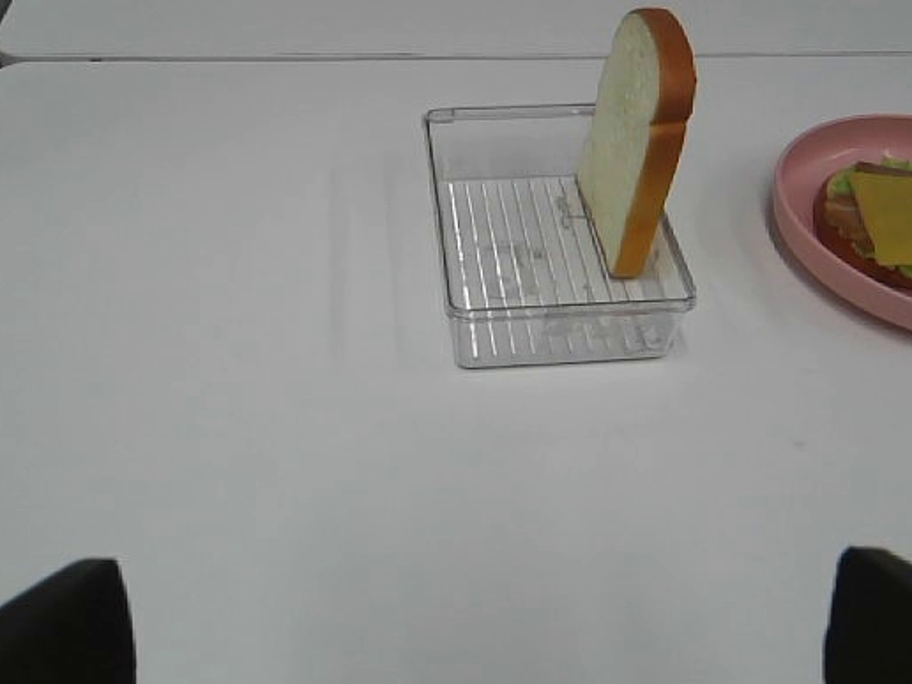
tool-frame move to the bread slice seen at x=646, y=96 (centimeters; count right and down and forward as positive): +9, -5, +39
